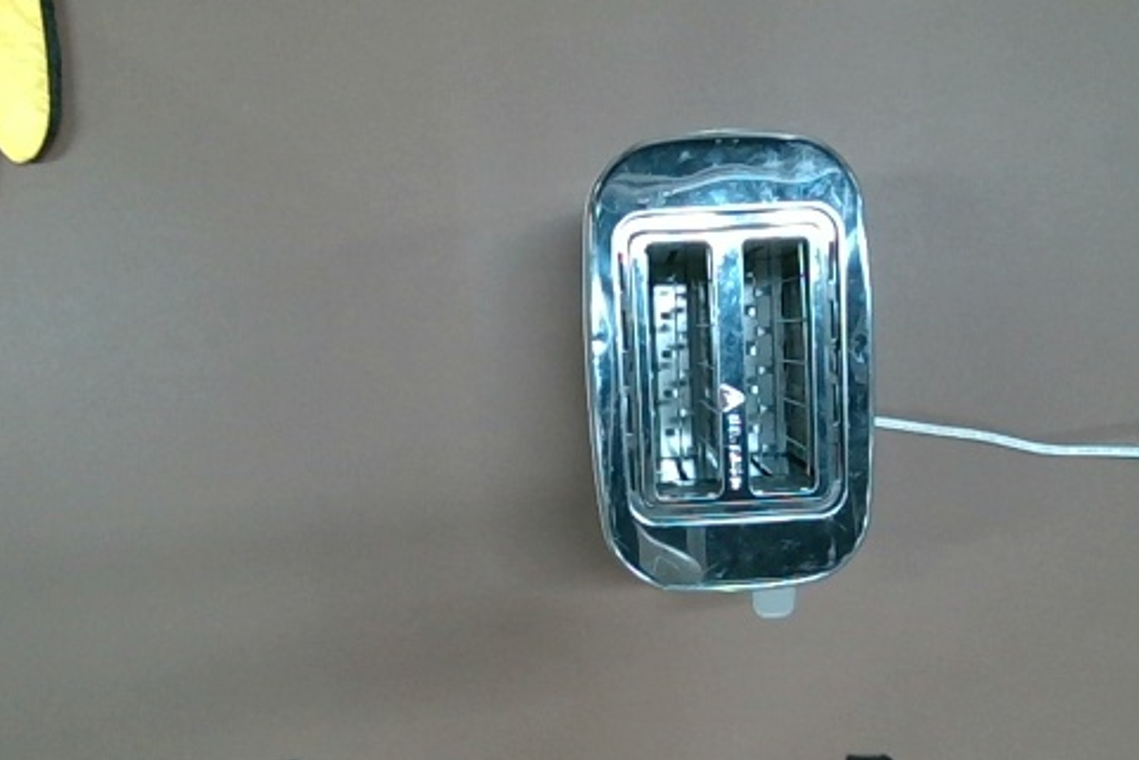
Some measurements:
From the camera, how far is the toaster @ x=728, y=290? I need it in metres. Its depth is about 0.496 m.
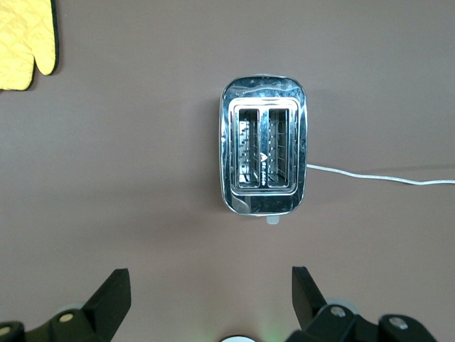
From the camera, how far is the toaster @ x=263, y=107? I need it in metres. Its depth is about 0.475 m.
